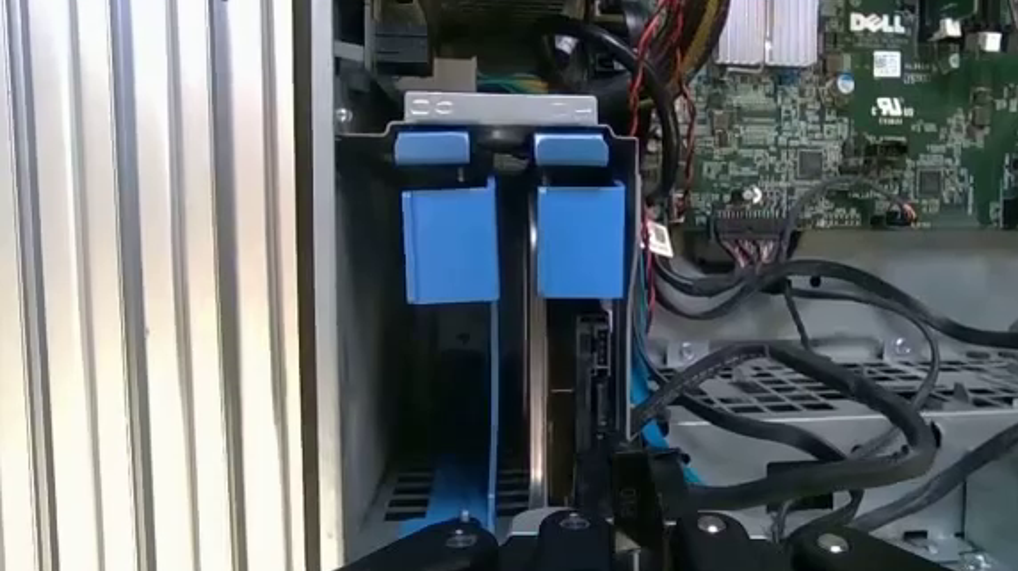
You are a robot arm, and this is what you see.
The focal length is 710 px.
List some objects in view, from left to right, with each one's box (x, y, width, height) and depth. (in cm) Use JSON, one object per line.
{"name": "black cable", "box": [536, 16, 144, 185], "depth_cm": 22.3}
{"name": "black cable", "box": [653, 258, 103, 41], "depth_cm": 30.1}
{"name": "black cable", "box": [657, 286, 99, 36], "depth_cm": 31.3}
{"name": "black cable", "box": [776, 176, 133, 85], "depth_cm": 30.5}

